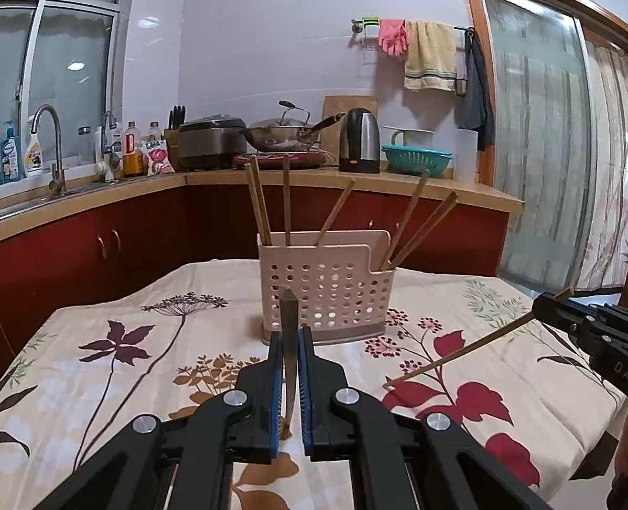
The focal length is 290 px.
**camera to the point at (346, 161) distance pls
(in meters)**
It's about 0.965m away.

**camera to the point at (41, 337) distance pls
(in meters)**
It's about 0.323m away.

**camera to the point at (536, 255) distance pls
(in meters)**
It's about 1.375m away.

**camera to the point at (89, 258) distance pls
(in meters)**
It's about 0.642m away.

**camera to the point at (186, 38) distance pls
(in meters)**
It's about 1.364m away.

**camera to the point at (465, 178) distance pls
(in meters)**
It's about 1.024m away.

